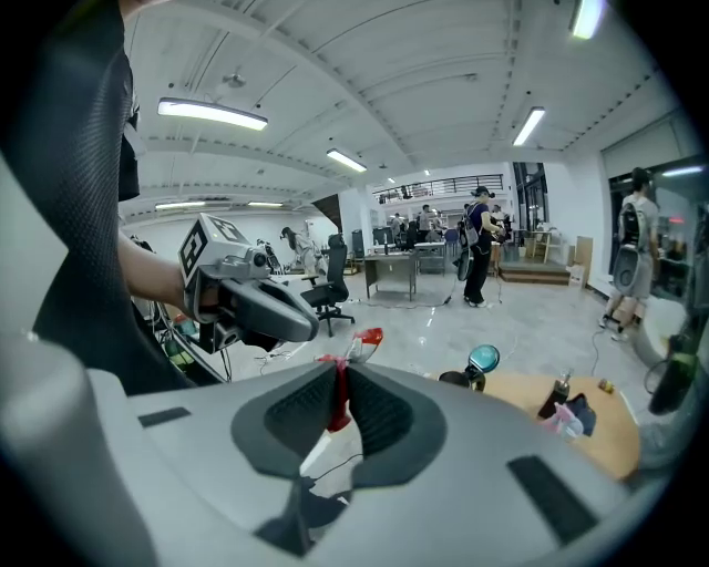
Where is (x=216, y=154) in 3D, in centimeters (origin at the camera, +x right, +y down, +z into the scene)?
(-198.3, -195.6, 175.3)

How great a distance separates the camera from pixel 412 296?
278.3cm

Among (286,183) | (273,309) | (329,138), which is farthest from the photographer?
(286,183)

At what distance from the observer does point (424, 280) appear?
3.47 meters

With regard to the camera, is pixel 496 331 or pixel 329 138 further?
pixel 329 138

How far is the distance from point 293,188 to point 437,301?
4.79m

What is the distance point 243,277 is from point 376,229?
5.04 metres

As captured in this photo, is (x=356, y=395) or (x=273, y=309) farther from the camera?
(x=273, y=309)

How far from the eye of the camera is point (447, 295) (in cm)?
257.0

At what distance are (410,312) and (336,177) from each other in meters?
3.86

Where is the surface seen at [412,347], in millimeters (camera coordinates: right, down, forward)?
(640, 630, 1529)

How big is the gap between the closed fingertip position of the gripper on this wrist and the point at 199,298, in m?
0.15

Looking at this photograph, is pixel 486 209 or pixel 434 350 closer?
pixel 434 350

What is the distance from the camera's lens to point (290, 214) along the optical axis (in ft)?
17.16

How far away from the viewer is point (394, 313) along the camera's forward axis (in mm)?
2256

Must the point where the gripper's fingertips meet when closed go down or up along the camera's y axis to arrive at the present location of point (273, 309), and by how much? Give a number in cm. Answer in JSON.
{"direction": "up", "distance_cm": 3.0}

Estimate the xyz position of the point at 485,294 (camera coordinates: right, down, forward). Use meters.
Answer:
(2.300, 0.177, 2.321)

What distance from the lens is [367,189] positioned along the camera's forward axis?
4485 mm

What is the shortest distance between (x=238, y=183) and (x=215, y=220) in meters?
4.60

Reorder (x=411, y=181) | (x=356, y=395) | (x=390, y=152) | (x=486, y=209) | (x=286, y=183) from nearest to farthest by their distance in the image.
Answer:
(x=356, y=395) < (x=486, y=209) < (x=390, y=152) < (x=286, y=183) < (x=411, y=181)

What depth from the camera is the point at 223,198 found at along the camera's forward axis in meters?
3.72

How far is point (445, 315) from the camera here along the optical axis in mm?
1982

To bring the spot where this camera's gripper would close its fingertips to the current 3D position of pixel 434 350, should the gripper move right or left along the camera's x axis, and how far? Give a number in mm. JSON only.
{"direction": "right", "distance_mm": 829}

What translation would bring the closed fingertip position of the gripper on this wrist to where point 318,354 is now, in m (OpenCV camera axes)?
(-0.287, 0.669, 1.491)

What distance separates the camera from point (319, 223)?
5712 mm

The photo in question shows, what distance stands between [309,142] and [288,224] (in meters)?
3.17

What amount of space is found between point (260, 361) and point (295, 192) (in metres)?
4.91
